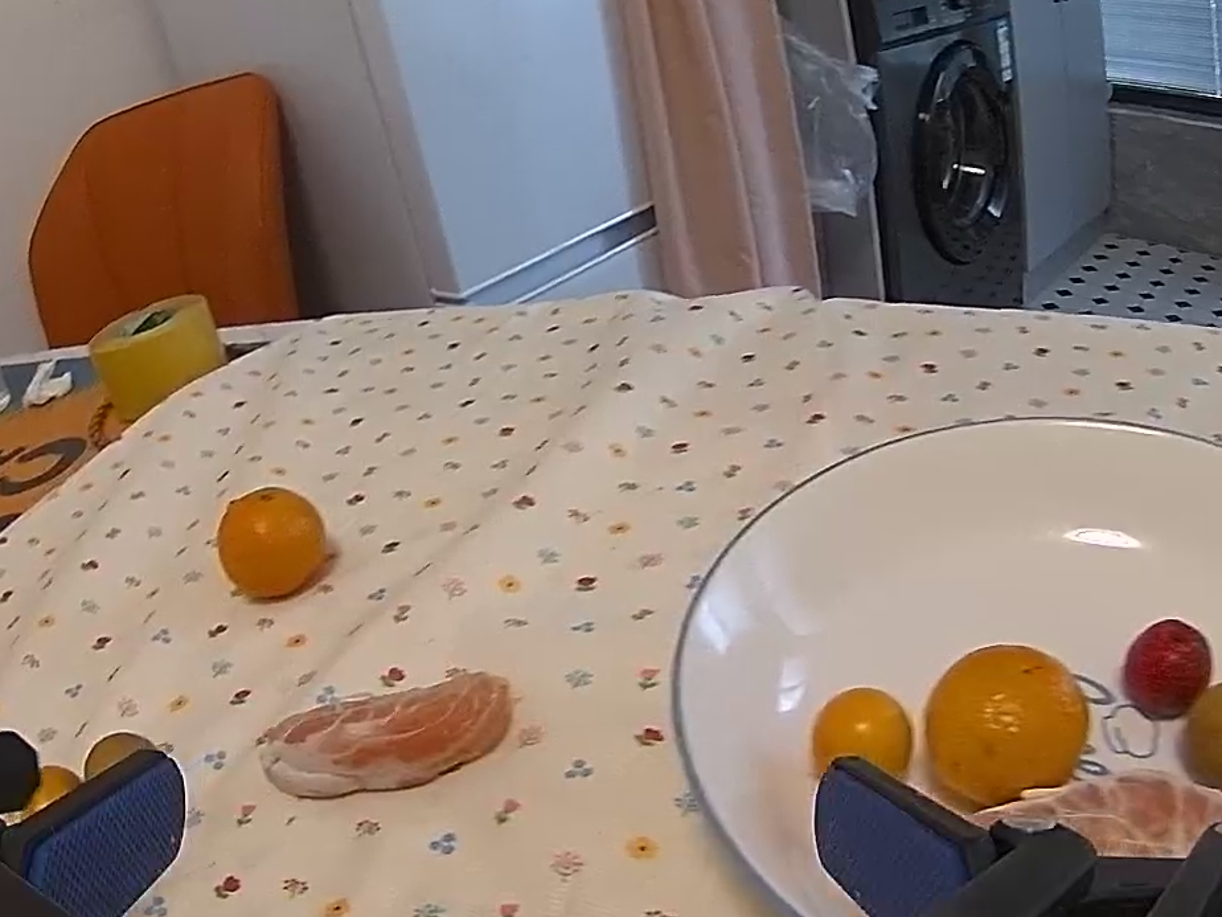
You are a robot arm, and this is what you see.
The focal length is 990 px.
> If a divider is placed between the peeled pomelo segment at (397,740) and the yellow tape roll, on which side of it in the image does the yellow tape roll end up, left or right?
left
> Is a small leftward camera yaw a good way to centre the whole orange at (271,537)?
yes
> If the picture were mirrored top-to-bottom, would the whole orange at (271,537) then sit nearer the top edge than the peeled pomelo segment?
no
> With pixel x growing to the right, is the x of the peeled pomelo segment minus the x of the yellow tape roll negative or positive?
positive
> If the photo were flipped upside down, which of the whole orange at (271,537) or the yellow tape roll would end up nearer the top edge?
the whole orange
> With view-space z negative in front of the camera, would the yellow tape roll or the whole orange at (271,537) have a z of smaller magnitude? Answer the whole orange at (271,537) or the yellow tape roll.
the whole orange
